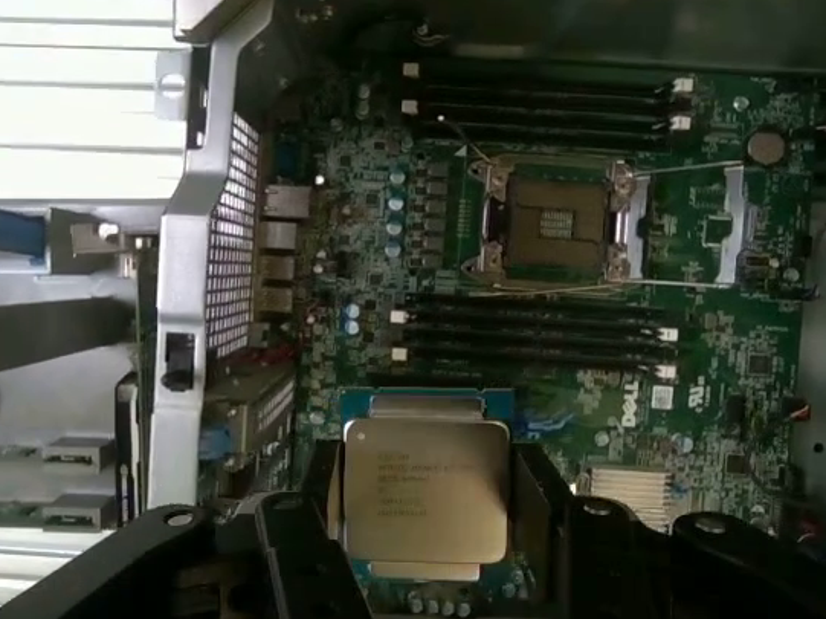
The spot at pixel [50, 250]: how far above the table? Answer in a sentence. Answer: It's 37 mm up.
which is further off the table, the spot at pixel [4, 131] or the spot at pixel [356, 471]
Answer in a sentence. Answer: The spot at pixel [356, 471] is higher.
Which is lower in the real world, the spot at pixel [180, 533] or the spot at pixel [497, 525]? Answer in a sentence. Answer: The spot at pixel [497, 525] is lower.
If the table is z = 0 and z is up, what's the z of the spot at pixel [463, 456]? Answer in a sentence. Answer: It's 219 mm up.
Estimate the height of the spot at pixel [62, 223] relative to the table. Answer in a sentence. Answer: It's 27 mm up.
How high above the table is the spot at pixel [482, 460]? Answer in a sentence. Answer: Its height is 219 mm.
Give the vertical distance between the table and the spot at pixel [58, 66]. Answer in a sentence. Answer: It's 0 mm up.
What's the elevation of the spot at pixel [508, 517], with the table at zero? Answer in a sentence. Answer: It's 218 mm up.
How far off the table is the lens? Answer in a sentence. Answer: It's 357 mm up.
